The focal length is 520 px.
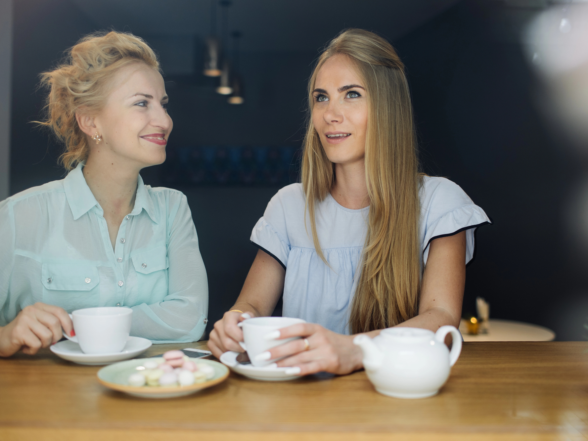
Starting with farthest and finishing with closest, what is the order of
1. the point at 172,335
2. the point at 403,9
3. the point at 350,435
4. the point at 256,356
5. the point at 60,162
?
the point at 403,9, the point at 60,162, the point at 172,335, the point at 256,356, the point at 350,435

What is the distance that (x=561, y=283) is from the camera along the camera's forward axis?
376cm

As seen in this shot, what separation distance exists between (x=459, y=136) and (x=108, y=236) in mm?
3192

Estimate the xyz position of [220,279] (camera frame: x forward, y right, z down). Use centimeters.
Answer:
(381, -54, 43)

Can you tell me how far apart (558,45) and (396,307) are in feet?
10.1

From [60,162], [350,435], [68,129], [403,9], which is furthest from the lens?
[403,9]

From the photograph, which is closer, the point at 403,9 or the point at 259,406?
the point at 259,406

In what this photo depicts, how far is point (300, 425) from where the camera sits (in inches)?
28.6

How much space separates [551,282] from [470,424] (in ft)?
11.4

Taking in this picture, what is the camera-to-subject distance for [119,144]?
1.60m

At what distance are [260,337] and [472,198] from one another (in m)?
3.46

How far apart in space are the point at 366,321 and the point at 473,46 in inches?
122

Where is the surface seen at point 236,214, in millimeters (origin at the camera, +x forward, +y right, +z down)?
(3846, -424, -46)

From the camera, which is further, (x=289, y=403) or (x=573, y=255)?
(x=573, y=255)

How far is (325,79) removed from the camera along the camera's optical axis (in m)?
1.68

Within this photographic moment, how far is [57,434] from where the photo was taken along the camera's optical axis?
73cm

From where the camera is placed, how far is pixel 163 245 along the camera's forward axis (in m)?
1.62

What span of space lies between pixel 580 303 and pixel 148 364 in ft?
12.0

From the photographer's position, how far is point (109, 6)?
3.43 meters

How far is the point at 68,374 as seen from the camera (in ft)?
3.23

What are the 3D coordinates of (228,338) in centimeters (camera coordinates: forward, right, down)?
(108, -14, 25)

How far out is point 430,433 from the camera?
2.35 ft
